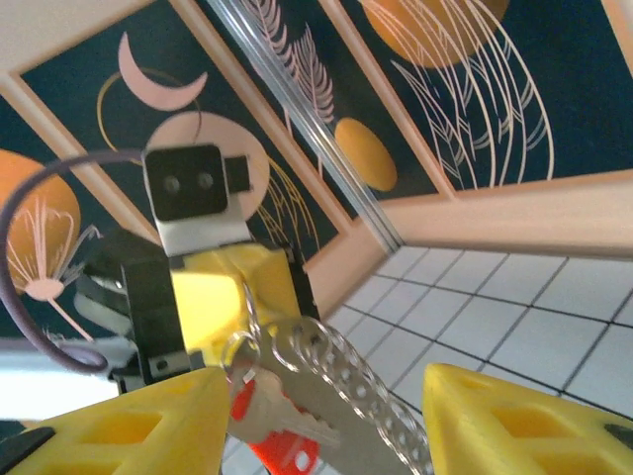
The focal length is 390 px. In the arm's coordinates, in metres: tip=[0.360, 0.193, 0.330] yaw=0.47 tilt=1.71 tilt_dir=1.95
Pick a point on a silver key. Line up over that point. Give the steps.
Silver key: pixel (271, 413)
Spot straight below the gripper: below the image
Error right in the image ≈ -0.044 m
Error up in the image ≈ 0.047 m
Image right, in the arm's axes = (cos(yaw), sin(yaw)) = (cos(0.47), sin(0.47)) = (0.892, 0.453)
Image up, in the arm's axes = (-sin(yaw), cos(yaw)) = (-0.453, 0.892)
Move = error right × image right + error up × image up = -0.044 × (0.892, 0.453) + 0.047 × (-0.453, 0.892) = (-0.061, 0.022) m
Goal = tip + move = (0.360, 0.193) + (-0.061, 0.022) = (0.299, 0.215) m
Distance to move = √((-0.061)² + 0.022²) = 0.065 m
Lined up before moving (within 0.02 m)? 0.065 ≥ 0.02, so no
